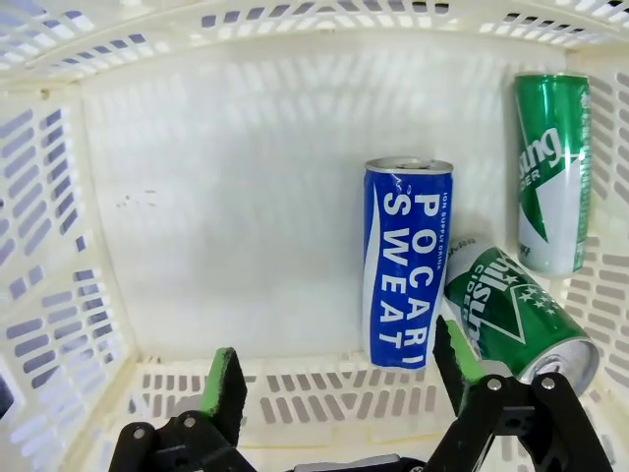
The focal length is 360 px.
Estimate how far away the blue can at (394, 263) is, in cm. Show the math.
Physical size: about 4.8 cm
Edge pixels: (364, 263), (446, 263)
Size in pixels = 446 - 364 = 82 px
Depth = focal length * physical size / size in pixels = 360 * 4.8 / 82 = 21.1 cm
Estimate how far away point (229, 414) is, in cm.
10.7
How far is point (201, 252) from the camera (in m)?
0.246
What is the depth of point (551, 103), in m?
0.163
